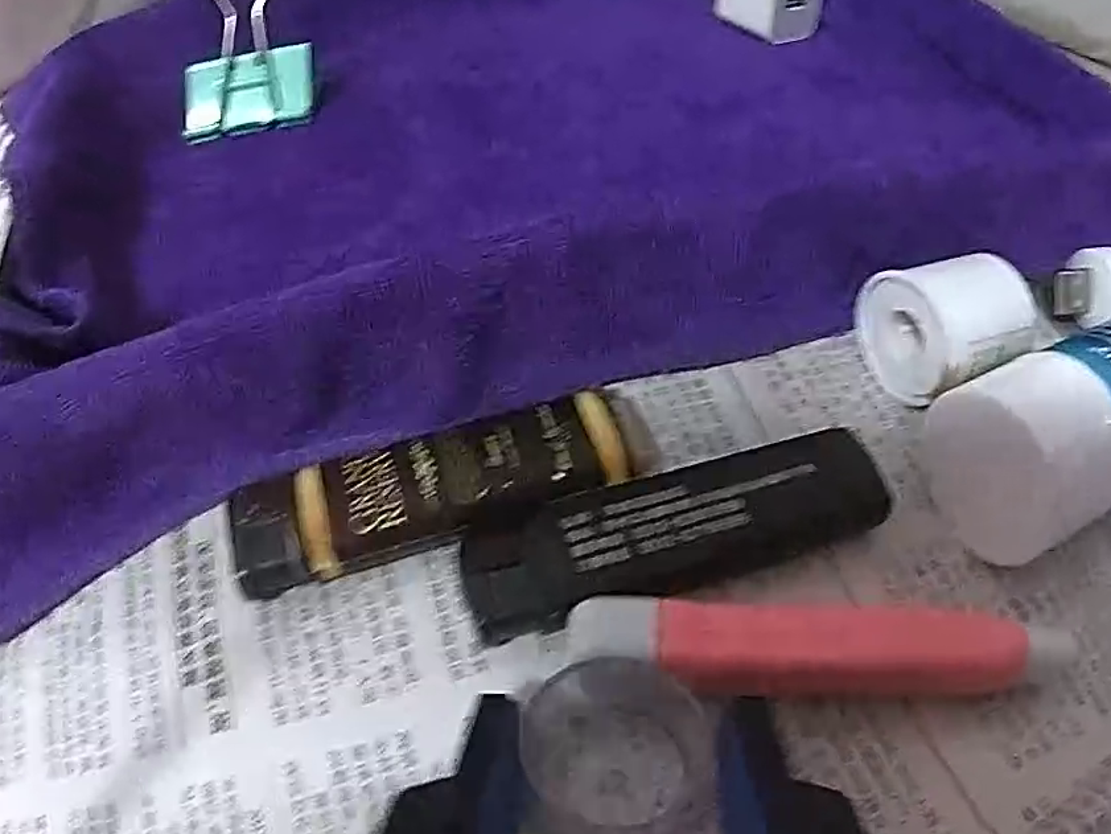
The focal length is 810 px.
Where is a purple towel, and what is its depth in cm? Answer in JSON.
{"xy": [547, 177], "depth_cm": 20.3}
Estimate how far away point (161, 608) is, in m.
0.14
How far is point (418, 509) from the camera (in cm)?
14.0
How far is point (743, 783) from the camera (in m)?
0.10
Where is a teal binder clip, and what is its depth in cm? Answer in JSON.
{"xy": [268, 87], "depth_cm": 21.1}
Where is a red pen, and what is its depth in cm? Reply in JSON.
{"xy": [715, 648], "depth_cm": 12.2}
